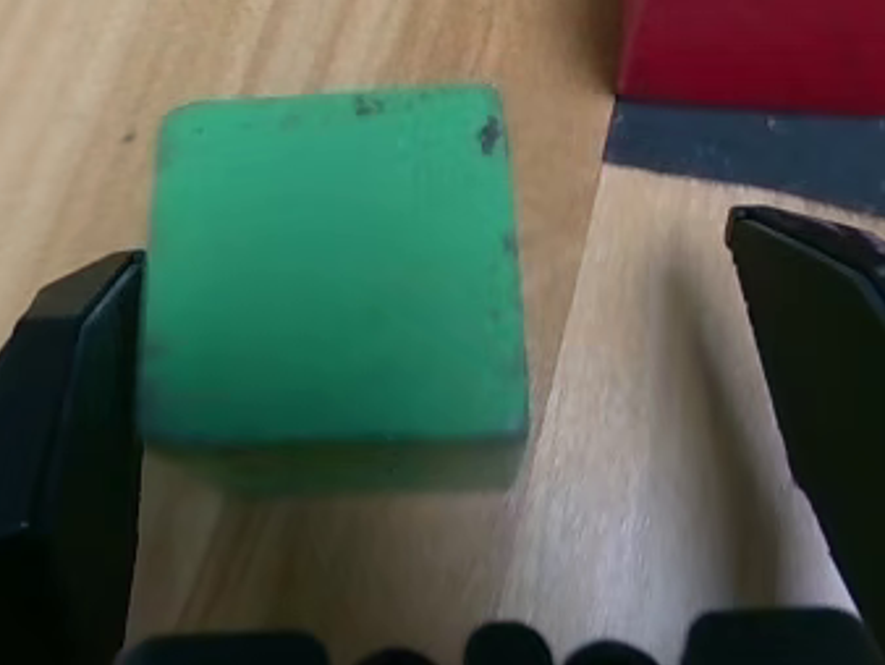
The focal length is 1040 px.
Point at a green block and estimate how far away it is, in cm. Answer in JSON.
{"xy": [336, 278], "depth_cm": 11.3}
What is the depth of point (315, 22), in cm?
17.2
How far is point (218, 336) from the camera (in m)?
0.112
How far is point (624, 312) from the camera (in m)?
0.146
